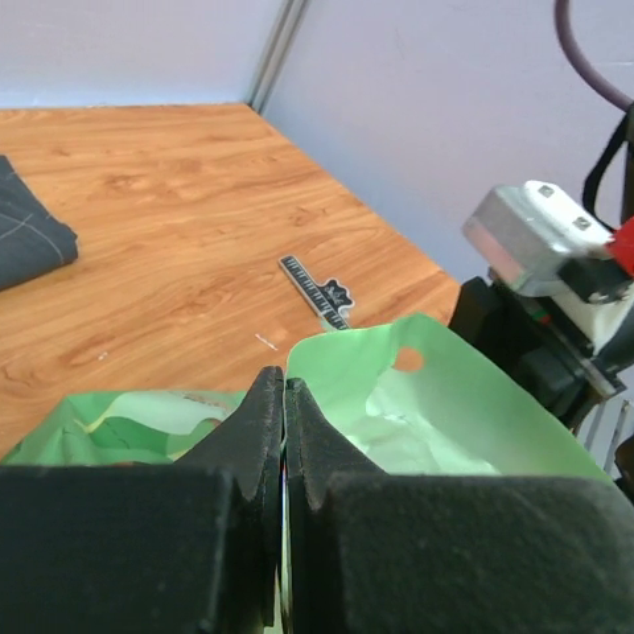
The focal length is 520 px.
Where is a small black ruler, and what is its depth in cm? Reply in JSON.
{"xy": [329, 300], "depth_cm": 57.0}
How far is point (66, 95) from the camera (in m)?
0.654
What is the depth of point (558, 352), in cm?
22.4
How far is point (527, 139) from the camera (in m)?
0.690
